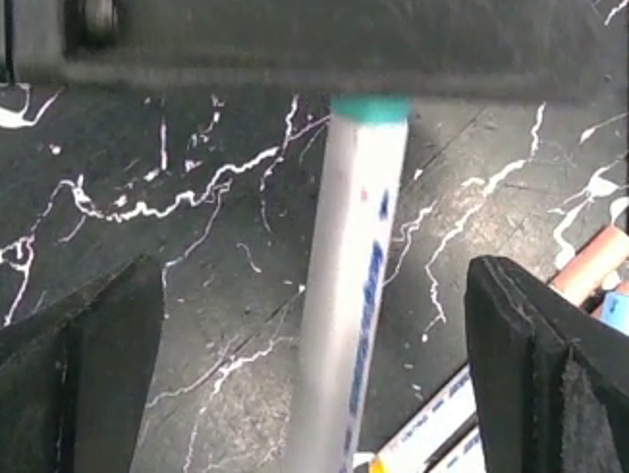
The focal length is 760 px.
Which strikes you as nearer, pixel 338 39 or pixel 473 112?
pixel 338 39

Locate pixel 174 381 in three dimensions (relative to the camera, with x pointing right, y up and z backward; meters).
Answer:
(-0.051, -0.052, -0.284)

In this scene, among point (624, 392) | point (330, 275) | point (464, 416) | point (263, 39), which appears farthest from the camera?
point (464, 416)

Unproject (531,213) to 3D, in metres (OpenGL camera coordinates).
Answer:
(0.078, 0.008, -0.270)

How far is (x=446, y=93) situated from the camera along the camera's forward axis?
10.7 cm

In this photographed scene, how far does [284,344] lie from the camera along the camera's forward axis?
0.28 m

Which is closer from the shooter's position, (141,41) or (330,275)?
(141,41)

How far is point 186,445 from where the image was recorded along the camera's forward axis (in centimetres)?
28.3

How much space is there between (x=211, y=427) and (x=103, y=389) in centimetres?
17.4

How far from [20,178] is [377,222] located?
207 millimetres

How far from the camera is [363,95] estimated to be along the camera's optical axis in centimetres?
10.4

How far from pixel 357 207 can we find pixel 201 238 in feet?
0.56

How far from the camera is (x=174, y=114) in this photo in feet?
0.93

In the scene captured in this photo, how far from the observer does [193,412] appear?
283 mm

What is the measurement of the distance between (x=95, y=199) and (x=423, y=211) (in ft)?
0.40

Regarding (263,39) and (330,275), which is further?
(330,275)

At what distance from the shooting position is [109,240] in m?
0.29

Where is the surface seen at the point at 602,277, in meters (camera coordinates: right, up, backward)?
(0.100, -0.014, -0.260)

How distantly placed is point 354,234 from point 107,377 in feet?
0.14

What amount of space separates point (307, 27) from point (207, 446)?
0.21 m

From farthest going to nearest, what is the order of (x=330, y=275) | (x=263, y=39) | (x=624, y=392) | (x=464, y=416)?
(x=464, y=416) > (x=330, y=275) > (x=263, y=39) > (x=624, y=392)

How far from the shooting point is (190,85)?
0.301 feet

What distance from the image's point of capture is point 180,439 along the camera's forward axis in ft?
0.93
